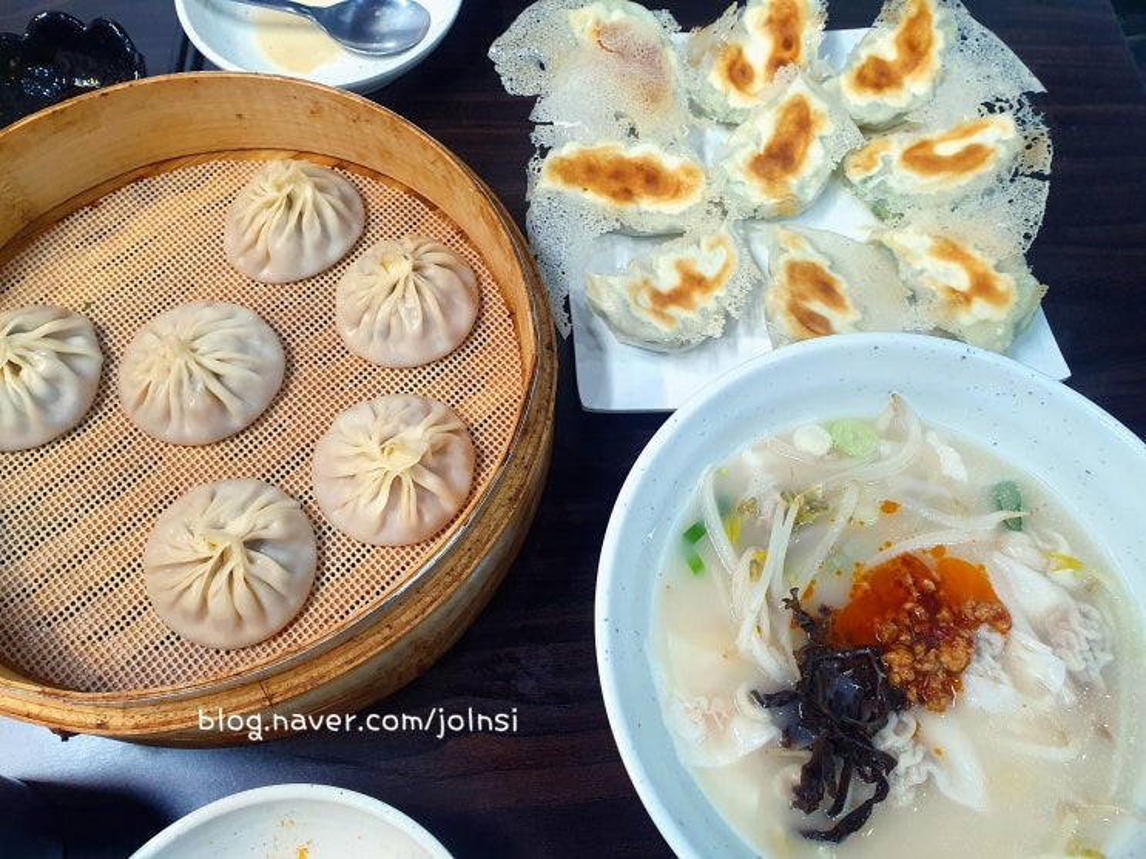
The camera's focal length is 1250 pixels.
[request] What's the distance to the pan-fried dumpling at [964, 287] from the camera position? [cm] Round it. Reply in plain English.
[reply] The pan-fried dumpling at [964, 287] has a depth from the camera of 51 centimetres.
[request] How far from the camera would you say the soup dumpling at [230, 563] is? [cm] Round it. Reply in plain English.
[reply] The z-distance from the camera to the soup dumpling at [230, 563] is 43 centimetres.
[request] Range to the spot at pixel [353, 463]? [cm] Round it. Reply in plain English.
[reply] The distance between the lens and the spot at pixel [353, 463] is 45 centimetres.
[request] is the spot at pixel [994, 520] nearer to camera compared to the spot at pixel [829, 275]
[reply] Yep.
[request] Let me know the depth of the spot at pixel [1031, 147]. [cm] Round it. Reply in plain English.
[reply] The spot at pixel [1031, 147] appears at a camera distance of 56 centimetres.
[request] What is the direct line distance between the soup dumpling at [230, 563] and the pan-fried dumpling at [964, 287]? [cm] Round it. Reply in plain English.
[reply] A straight line from the soup dumpling at [230, 563] to the pan-fried dumpling at [964, 287] would be 31 centimetres long.
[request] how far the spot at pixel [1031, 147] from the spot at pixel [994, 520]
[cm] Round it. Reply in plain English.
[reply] As the crow flies, the spot at pixel [1031, 147] to the spot at pixel [994, 520] is 21 centimetres.
